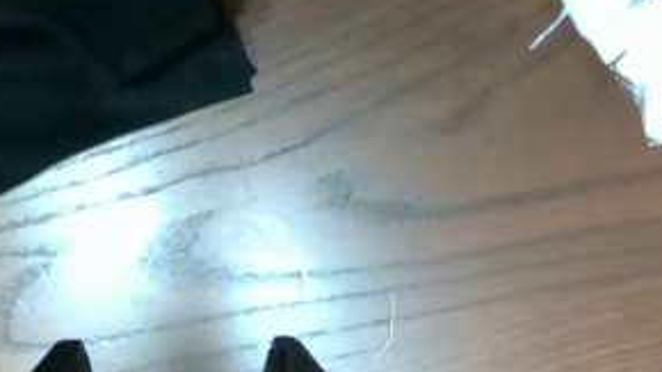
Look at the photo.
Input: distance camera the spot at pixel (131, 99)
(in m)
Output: 0.279 m
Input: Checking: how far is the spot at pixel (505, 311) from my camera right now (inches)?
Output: 14.2 in
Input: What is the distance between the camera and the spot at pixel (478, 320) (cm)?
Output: 36.0 cm
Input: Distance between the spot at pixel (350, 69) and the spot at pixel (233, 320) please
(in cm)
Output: 12.8 cm
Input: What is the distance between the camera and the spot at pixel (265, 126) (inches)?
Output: 11.7 in
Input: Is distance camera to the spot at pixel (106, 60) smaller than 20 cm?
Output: nope
